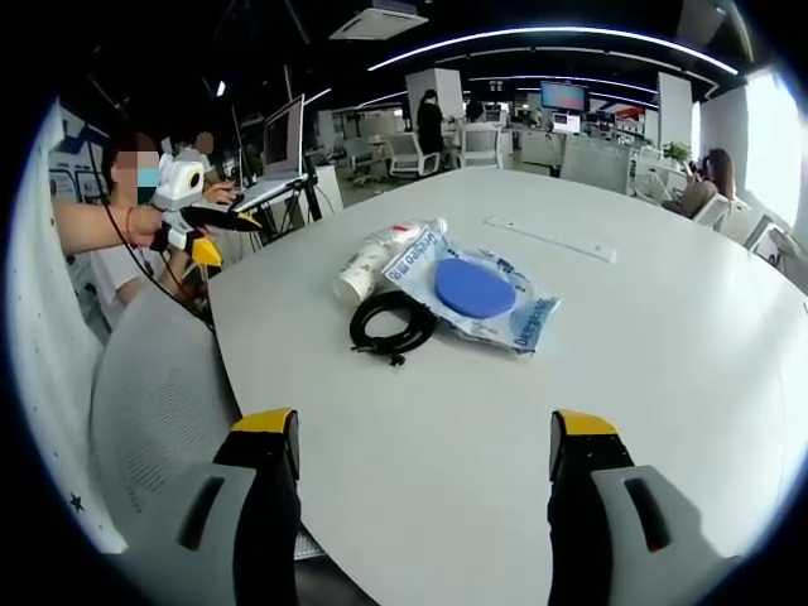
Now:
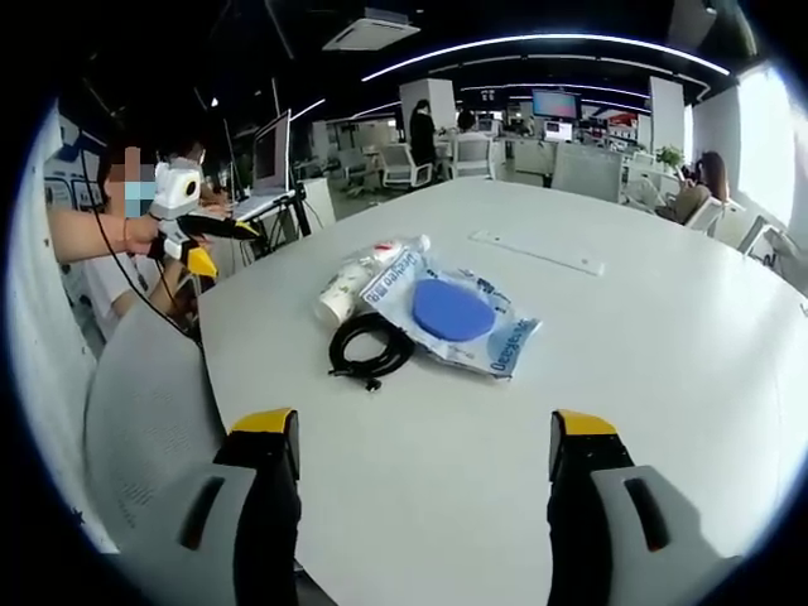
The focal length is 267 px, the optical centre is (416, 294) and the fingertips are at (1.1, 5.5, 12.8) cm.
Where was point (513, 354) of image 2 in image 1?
[534, 330]
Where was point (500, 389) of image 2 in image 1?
[523, 364]
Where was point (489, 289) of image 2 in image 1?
[508, 269]
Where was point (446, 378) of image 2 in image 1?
[469, 353]
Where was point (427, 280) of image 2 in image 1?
[448, 260]
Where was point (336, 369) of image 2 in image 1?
[358, 345]
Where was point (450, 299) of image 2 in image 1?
[471, 278]
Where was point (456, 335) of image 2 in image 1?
[478, 312]
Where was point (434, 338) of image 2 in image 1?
[458, 315]
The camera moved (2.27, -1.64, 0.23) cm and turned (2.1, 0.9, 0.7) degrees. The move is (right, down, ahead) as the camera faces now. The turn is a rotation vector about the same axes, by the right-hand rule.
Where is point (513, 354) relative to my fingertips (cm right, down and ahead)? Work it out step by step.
Match in image 1: (534, 330)
Lens distortion: too large to triangulate
Depth by eye: about 27.0 cm
Right of the camera: about 10.4 cm
Down from the camera: about 6.4 cm
From the fingertips = (right, down, depth) - fingertips = (10.4, 6.4, 27.0) - (1.1, 5.5, 12.8) = (9.3, 0.9, 14.2) cm
Is that point where the fingertips would close? no
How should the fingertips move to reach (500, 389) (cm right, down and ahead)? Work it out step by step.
Match in image 1: (523, 364)
Lens distortion: too large to triangulate
Depth by eye: about 26.0 cm
Right of the camera: about 8.9 cm
Down from the camera: about 10.0 cm
From the fingertips = (right, down, depth) - fingertips = (8.9, 10.0, 26.0) - (1.1, 5.5, 12.8) = (7.8, 4.5, 13.2) cm
Is that point where the fingertips would close? no
